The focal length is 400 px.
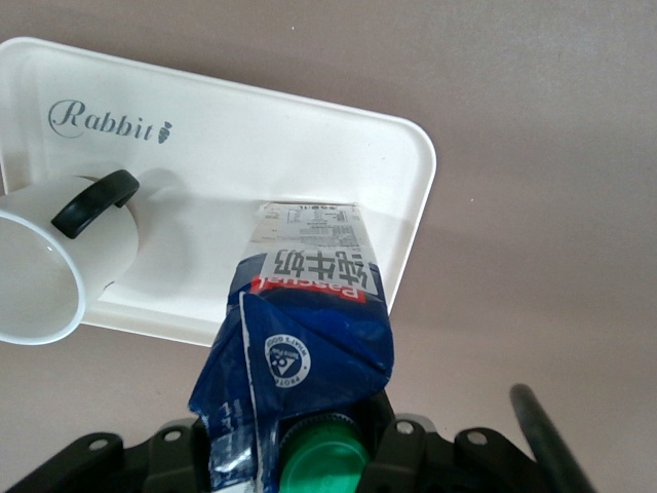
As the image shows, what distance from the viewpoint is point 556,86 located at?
266mm

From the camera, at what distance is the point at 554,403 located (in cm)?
38.7

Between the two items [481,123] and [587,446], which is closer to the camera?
[481,123]

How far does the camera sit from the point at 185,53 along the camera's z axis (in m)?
0.262

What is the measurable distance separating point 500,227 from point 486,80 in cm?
11.0

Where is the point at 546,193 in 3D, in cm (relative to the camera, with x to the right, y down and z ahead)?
(16.2, -4.1, 29.7)

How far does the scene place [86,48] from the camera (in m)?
0.262

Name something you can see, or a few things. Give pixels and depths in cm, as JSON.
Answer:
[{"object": "green cap", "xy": [323, 460], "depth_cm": 11.2}]

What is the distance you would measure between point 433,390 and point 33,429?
0.420m

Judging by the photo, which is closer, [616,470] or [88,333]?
[88,333]

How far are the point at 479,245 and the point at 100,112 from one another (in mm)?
299

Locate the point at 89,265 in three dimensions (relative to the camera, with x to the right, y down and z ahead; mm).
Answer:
(-147, 11, 241)

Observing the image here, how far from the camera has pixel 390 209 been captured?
300mm

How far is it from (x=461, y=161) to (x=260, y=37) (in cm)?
16.3

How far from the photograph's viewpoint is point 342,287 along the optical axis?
0.490 ft

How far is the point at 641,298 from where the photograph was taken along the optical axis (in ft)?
1.095

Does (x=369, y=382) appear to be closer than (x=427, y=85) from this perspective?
Yes

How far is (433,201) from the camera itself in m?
0.302
